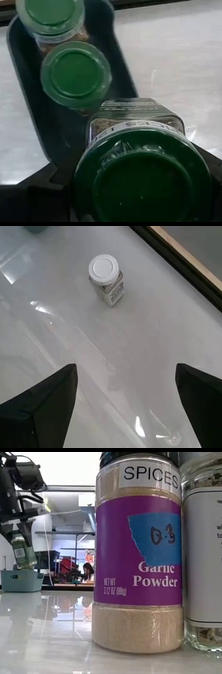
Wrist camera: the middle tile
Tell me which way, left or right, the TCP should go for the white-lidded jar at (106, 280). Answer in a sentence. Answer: From the hand's current position, the white-lidded jar at (106, 280) is to the left.
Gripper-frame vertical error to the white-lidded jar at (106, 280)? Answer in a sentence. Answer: Viewed through the wrist-mounted camera, the white-lidded jar at (106, 280) is displaced vertically from the gripper's boresight by 3.1cm up.
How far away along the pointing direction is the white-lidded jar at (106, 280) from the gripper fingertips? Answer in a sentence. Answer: The gripper's remaining advance to be level with the white-lidded jar at (106, 280) is 20.5cm.
